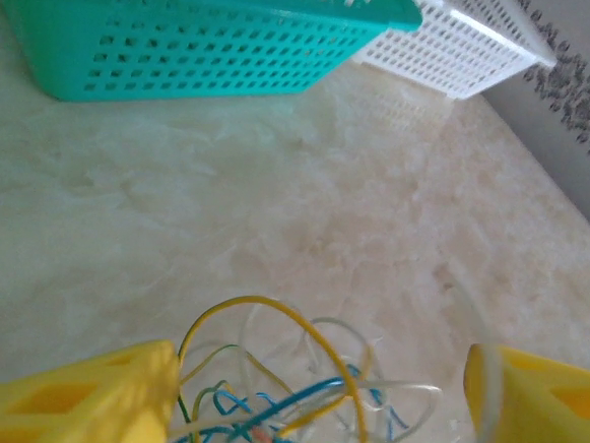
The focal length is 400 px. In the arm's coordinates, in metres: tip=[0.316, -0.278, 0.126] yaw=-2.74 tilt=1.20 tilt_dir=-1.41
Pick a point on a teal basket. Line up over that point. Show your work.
Teal basket: pixel (105, 35)
Going straight down, the gripper lands at: (185, 433)
Offset right in the image ≈ -0.086 m
Offset up in the image ≈ 0.137 m
Image right, in the arm's axes = (cos(yaw), sin(yaw)) = (cos(-2.74), sin(-2.74)) = (-0.920, -0.391)
Image up, in the arm's axes = (-sin(yaw), cos(yaw)) = (0.391, -0.920)
Move = offset right × image right + offset up × image up = -0.086 × (-0.920, -0.391) + 0.137 × (0.391, -0.920) = (0.133, -0.092) m
Goal = tip + move = (0.316, -0.278) + (0.133, -0.092) = (0.449, -0.370) m
Length of the move = √(0.133² + (-0.092)²) = 0.162 m
Lined up before the move (within 0.02 m)? 0.162 ≥ 0.02, so no
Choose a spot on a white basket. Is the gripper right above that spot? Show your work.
White basket: pixel (474, 40)
Going straight down, the gripper lands at: (185, 433)
Offset right in the image ≈ 0.172 m
Offset up in the image ≈ 0.336 m
Image right, in the arm's axes = (cos(yaw), sin(yaw)) = (cos(-2.74), sin(-2.74)) = (-0.920, -0.391)
Image up, in the arm's axes = (-sin(yaw), cos(yaw)) = (0.391, -0.920)
Move = offset right × image right + offset up × image up = 0.172 × (-0.920, -0.391) + 0.336 × (0.391, -0.920) = (-0.027, -0.376) m
Goal = tip + move = (0.316, -0.278) + (-0.027, -0.376) = (0.289, -0.654) m
Length of the move = √((-0.027)² + (-0.376)²) = 0.377 m
Lined up (within 0.02 m)? 0.377 ≥ 0.02, so no
